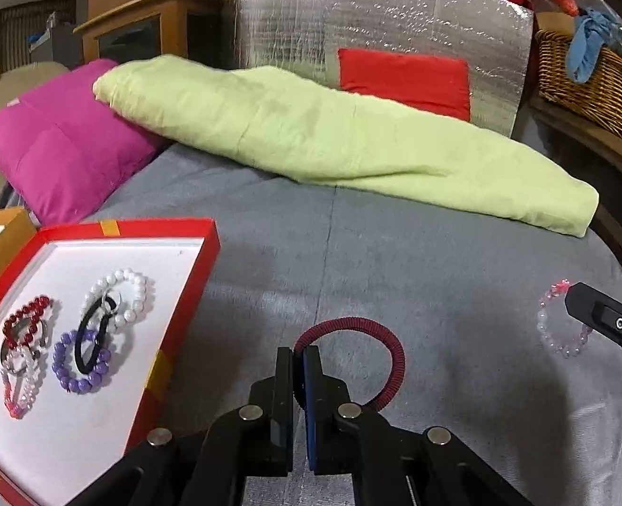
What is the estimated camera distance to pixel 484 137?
423 millimetres

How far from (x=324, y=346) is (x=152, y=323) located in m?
0.127

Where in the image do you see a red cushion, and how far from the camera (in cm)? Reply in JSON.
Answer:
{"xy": [406, 79], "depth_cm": 71.4}

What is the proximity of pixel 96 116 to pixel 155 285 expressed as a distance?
351mm

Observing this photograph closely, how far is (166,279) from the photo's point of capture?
0.220 m

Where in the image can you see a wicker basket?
(596, 93)

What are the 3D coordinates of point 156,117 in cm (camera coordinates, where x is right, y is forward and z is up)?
(-21.5, 34.1, 20.1)

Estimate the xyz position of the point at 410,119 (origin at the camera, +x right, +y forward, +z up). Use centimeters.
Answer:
(16.9, 43.2, 22.7)

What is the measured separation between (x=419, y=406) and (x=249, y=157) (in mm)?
347

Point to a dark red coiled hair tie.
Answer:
[387, 348]

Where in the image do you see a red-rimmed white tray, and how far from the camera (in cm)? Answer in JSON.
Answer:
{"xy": [193, 297], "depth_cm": 19.6}

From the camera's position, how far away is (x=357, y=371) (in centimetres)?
18.0

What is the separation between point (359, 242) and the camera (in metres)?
0.290

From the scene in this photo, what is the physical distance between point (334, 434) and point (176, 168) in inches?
17.30

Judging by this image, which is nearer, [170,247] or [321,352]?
[321,352]

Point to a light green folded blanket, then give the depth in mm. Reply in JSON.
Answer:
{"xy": [340, 144], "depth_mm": 370}

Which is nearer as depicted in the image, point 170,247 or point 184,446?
point 184,446

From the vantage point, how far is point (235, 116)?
0.346 metres

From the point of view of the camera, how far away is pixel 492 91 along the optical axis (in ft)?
2.303

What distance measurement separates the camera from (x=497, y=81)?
67.6 cm

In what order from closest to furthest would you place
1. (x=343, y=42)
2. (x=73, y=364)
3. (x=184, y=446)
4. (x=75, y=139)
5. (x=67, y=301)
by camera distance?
(x=184, y=446) → (x=73, y=364) → (x=67, y=301) → (x=75, y=139) → (x=343, y=42)

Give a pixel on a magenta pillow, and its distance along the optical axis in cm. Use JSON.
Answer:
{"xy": [61, 154], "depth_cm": 28.8}

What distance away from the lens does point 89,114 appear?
0.327 m
